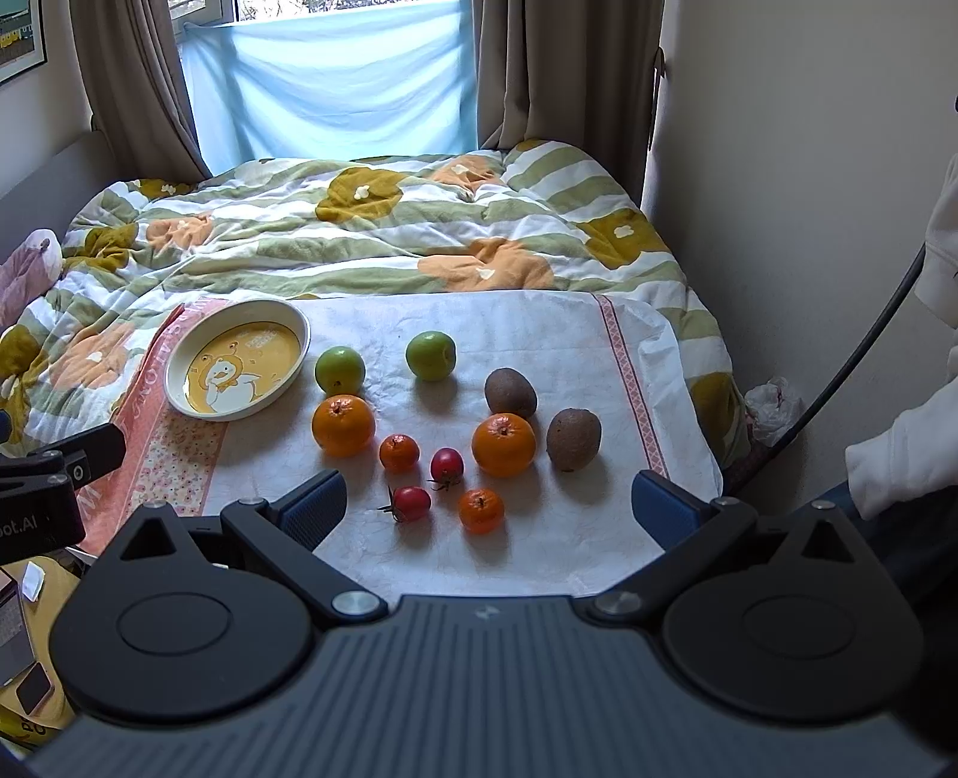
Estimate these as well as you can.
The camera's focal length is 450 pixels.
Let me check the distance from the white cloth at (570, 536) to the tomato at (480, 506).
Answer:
~0.086 metres.
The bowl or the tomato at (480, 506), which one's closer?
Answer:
The tomato.
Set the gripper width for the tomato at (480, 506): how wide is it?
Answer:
~0.038 metres.
